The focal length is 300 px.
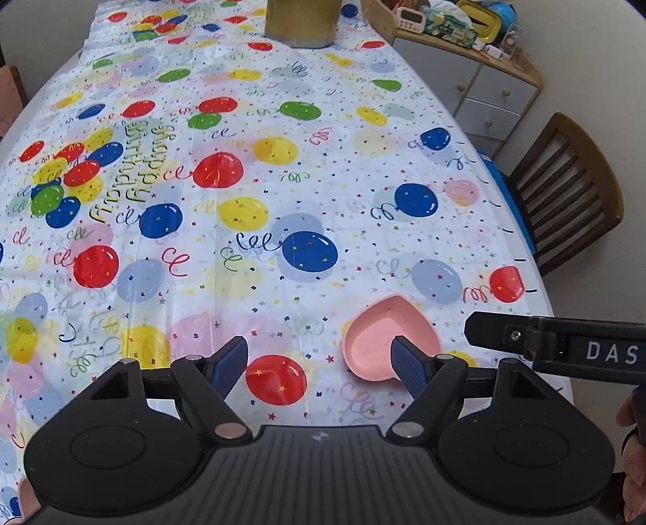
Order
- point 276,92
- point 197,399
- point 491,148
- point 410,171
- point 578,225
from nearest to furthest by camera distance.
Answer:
point 197,399
point 410,171
point 276,92
point 578,225
point 491,148

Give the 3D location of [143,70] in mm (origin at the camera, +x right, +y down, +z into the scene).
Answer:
(-291, -330, 355)

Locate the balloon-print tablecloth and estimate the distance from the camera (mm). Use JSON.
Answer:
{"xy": [250, 170], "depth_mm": 279}

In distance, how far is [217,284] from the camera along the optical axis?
0.22m

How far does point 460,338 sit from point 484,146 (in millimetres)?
984

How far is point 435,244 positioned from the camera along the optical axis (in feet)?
0.91

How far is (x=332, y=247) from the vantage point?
0.838 feet

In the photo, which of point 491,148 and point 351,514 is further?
point 491,148

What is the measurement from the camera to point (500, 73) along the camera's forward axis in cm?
64.0

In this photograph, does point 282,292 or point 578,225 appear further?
point 578,225

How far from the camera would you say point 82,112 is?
0.30m

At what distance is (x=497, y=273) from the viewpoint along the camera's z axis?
0.27 m

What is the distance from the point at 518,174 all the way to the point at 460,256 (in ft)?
2.88

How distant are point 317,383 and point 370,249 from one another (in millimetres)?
123

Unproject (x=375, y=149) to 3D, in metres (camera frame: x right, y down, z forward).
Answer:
(0.064, -0.137, 0.324)

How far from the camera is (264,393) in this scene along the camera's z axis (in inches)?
7.56

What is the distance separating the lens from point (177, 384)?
81mm

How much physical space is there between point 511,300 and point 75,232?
0.43 metres
